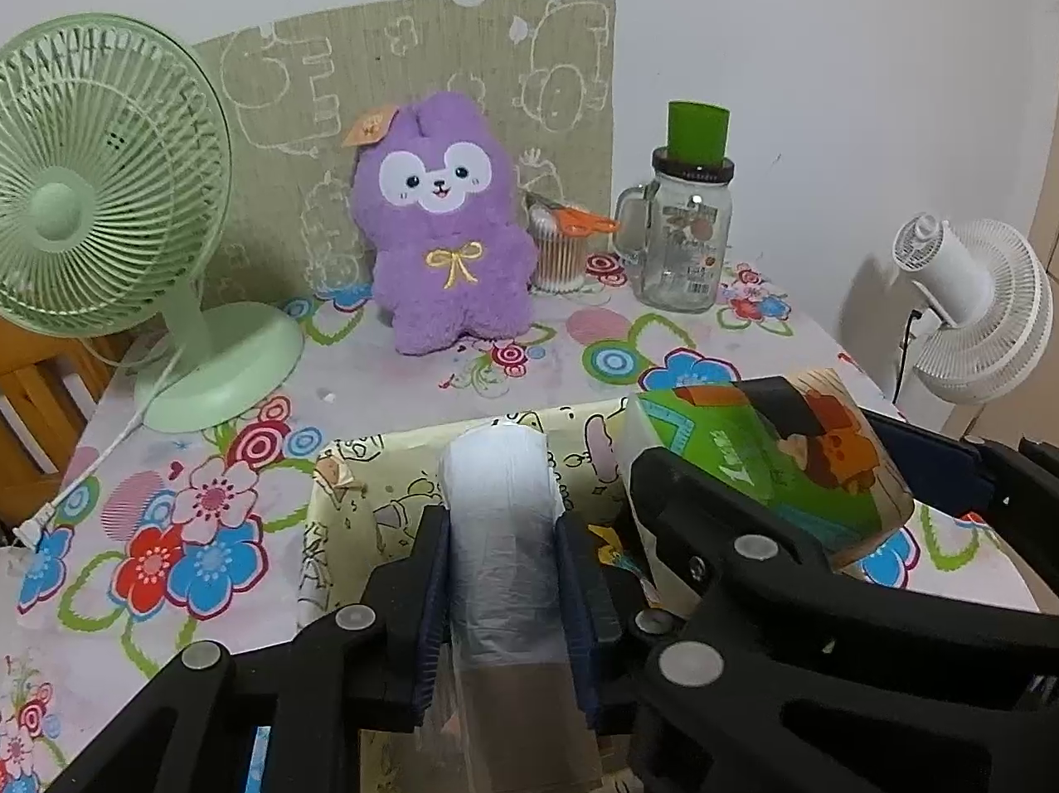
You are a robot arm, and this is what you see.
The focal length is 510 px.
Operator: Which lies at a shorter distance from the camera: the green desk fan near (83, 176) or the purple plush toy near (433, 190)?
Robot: green desk fan
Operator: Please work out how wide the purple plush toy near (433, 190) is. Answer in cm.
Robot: 11.9
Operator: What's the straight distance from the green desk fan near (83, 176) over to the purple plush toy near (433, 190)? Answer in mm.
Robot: 258
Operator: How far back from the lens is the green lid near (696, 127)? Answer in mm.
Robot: 349
